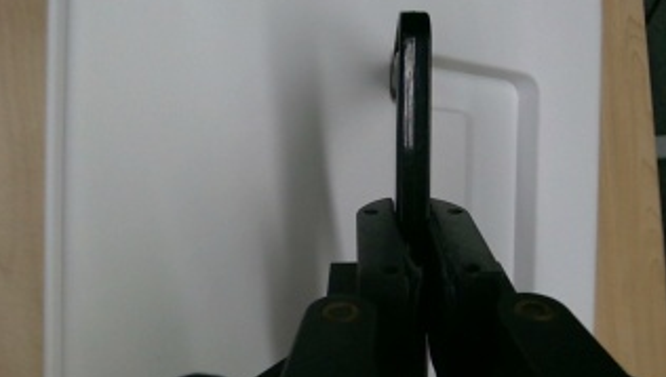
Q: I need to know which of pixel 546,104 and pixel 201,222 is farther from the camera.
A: Pixel 546,104
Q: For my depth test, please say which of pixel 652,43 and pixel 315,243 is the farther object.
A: Pixel 652,43
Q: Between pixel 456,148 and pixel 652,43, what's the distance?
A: About 1.368 metres
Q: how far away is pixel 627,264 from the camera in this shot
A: About 0.370 metres
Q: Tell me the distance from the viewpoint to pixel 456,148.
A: About 0.277 metres
